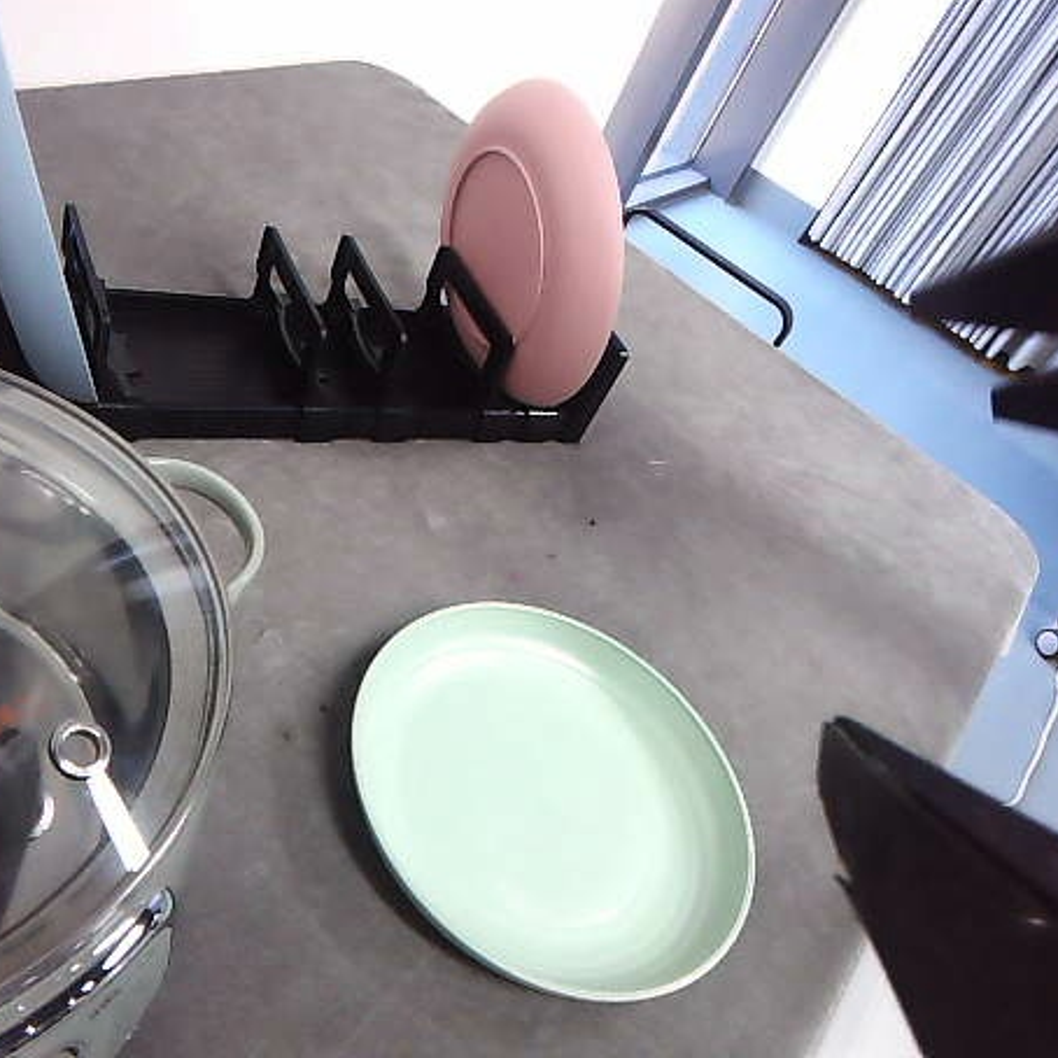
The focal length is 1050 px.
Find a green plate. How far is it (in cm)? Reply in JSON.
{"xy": [555, 802], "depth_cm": 51.0}
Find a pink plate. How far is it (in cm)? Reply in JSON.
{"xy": [534, 224], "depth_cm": 61.3}
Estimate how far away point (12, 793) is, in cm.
10.4
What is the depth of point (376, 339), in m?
0.69
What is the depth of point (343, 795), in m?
0.47
